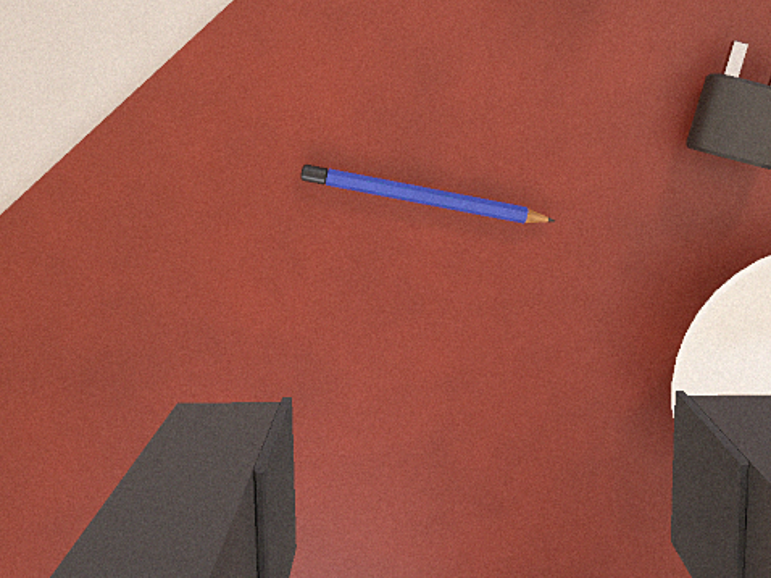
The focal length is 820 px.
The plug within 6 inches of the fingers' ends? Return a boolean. False
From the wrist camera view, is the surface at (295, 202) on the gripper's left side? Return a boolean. True
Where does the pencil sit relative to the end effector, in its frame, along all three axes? 0.1 inches left, 0.1 inches up and 10.7 inches forward.
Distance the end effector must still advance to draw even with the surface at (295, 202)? Around 11.0 inches.
